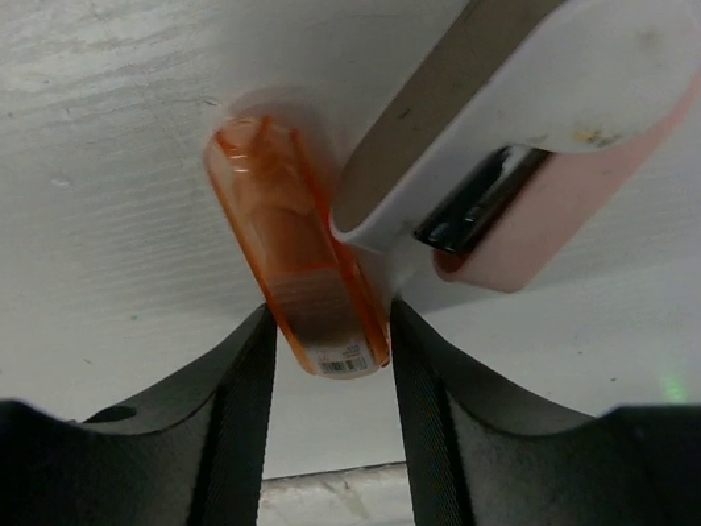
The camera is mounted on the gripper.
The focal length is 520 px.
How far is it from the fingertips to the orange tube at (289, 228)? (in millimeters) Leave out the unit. 44
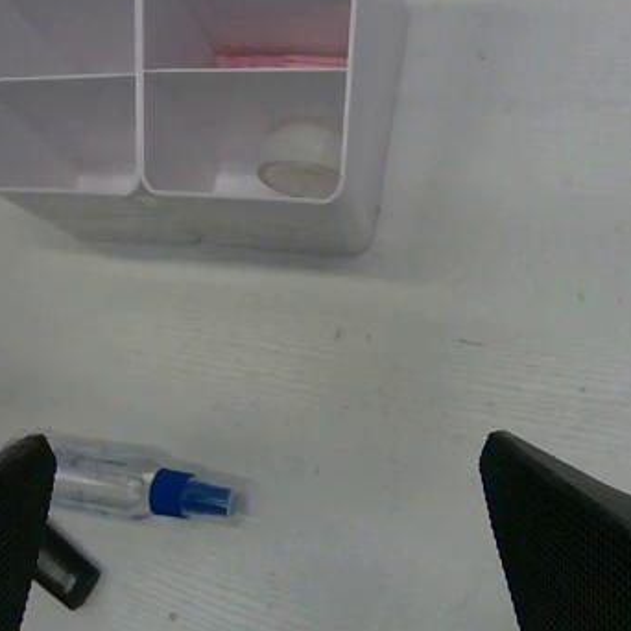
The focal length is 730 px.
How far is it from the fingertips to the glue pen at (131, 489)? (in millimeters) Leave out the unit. 218
